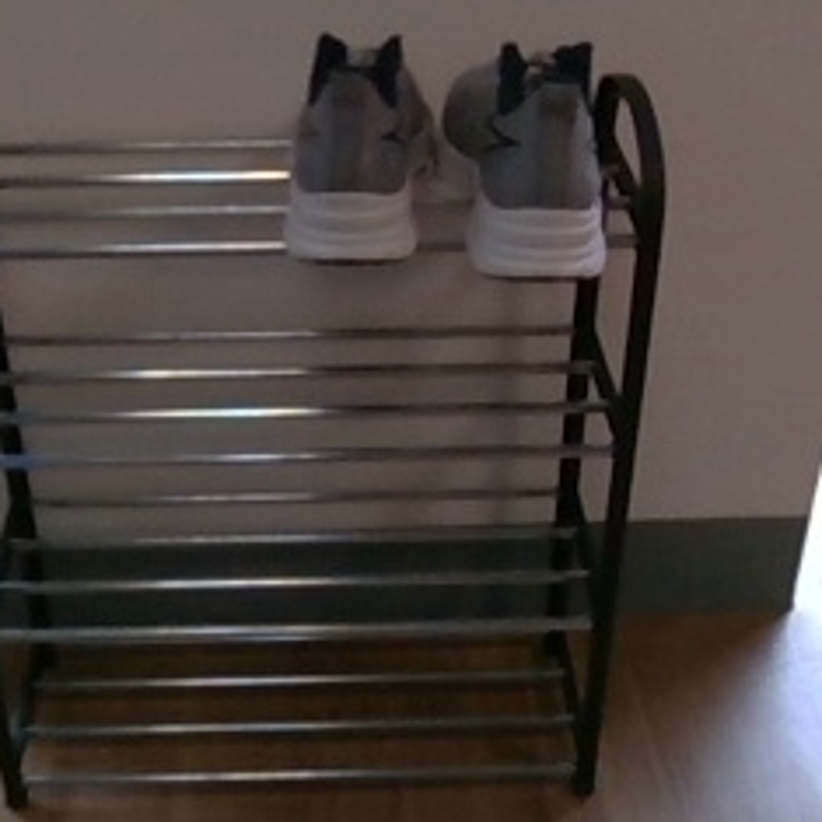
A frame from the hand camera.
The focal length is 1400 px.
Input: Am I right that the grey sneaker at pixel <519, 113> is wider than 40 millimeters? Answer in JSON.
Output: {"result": true}
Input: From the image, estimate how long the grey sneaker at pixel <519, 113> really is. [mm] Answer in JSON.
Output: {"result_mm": 142}
